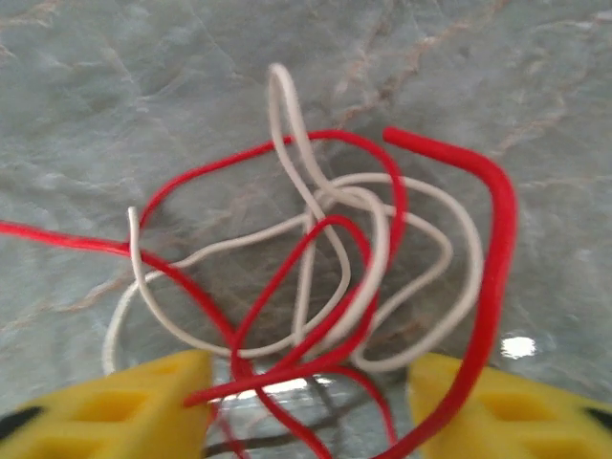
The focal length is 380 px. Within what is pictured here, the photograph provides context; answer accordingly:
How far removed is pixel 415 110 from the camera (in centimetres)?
8.0

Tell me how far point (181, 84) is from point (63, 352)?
0.085m

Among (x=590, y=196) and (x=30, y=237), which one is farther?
(x=30, y=237)

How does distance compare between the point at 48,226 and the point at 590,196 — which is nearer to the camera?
the point at 590,196

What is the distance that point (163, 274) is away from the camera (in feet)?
0.322

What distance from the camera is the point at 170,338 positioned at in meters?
0.102

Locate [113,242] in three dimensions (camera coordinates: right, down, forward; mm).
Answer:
(-52, 4, 99)

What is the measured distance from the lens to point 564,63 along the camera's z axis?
0.243 feet

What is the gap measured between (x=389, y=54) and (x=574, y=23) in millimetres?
35

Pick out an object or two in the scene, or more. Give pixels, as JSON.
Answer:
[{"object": "red cable", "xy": [501, 241]}, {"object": "white cable", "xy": [288, 115]}]

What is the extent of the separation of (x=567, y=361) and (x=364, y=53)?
0.084 metres

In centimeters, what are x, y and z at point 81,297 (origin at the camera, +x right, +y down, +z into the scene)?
(-6.4, 2.0, 10.4)

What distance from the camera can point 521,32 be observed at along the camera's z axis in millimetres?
74

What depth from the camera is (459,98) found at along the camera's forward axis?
0.257ft

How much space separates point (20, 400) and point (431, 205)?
0.442 ft

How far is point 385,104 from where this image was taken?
0.081m

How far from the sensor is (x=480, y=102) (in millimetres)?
78
